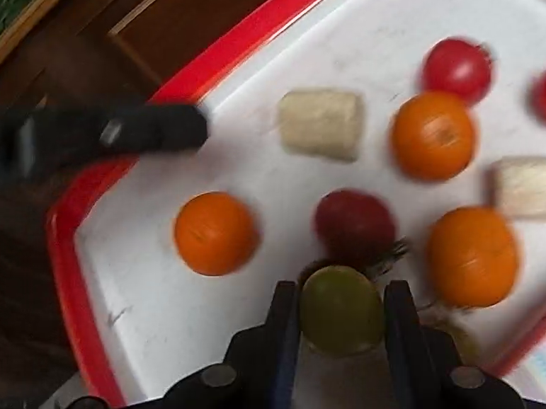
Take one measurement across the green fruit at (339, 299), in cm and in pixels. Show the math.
Physical size ≈ 2.5 cm
Edge pixels: (338, 265), (343, 357)
Apparent size = √((343 − 338)² + (357 − 265)²) = 92 px
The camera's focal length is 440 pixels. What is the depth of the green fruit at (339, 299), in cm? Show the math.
Depth = focal length × physical size ÷ apparent size = 440 × 2.5 ÷ 92 = 12.0 cm
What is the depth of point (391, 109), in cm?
19.6
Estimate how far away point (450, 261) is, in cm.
13.4
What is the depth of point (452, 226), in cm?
13.7
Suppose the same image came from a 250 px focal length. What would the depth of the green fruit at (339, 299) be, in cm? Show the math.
Depth = focal length × physical size ÷ apparent size = 250 × 2.5 ÷ 92 = 6.8 cm
